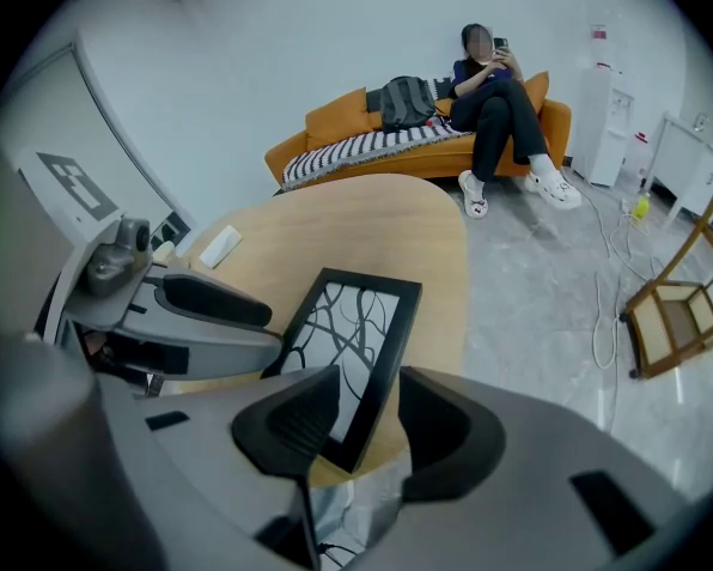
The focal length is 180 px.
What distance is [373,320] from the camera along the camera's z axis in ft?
0.49

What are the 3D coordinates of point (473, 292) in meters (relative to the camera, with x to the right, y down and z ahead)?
(0.423, 0.028, 0.579)

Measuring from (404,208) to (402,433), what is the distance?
0.25 meters

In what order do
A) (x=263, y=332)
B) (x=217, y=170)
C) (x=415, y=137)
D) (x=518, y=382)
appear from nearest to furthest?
(x=263, y=332) < (x=518, y=382) < (x=415, y=137) < (x=217, y=170)

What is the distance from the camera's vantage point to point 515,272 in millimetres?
545

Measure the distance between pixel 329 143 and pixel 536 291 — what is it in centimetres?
145.0

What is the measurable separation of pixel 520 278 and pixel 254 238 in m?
0.86

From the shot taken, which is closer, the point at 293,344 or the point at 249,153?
the point at 293,344

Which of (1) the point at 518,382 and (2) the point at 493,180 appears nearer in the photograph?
(1) the point at 518,382

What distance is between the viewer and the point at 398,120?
78.4 centimetres

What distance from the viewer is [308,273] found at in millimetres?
228

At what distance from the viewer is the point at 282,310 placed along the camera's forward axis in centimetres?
20.7

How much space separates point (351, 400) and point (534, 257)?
2.825 feet

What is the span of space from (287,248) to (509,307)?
2.247 feet

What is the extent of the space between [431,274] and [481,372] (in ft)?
1.61

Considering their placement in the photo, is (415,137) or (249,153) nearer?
(415,137)

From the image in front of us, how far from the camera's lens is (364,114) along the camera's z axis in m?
0.92

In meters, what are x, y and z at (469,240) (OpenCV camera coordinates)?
(0.502, -0.203, 0.700)

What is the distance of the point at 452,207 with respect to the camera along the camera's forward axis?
0.21 meters

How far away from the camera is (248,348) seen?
0.324 ft

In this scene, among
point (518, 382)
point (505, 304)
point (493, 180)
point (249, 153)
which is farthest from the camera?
point (249, 153)

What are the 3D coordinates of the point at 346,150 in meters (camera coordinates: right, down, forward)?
(-0.068, -0.757, 0.866)

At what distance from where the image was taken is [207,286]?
126 mm
